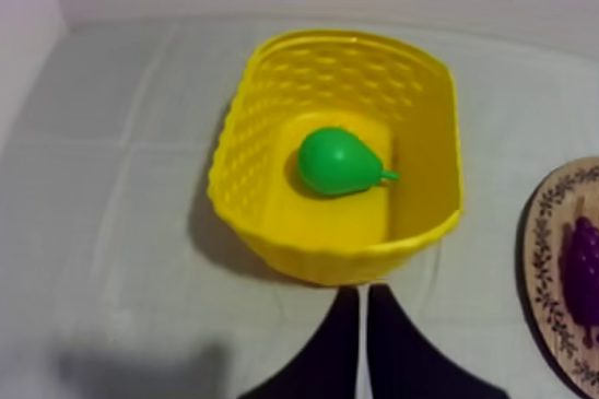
What gripper opening do I need for the pear? Answer: 7.7 cm
